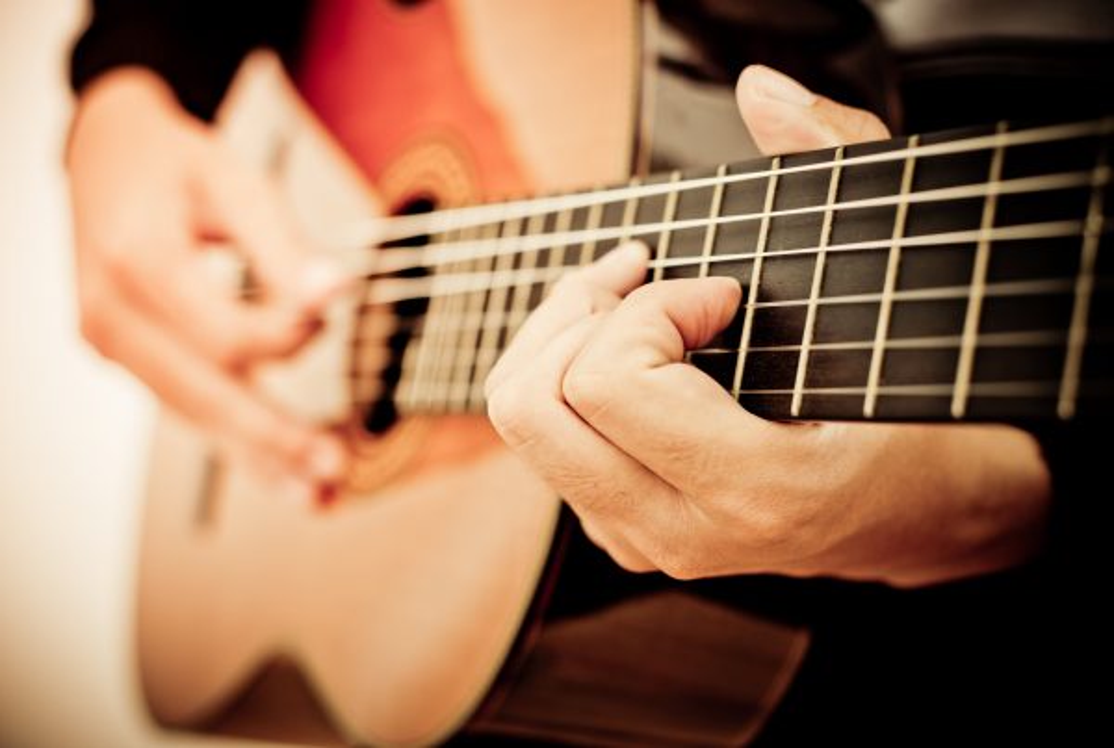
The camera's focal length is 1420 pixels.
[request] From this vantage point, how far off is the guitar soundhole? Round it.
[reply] 0.50 m, roughly.
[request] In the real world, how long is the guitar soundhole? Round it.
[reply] close to 0.09 m
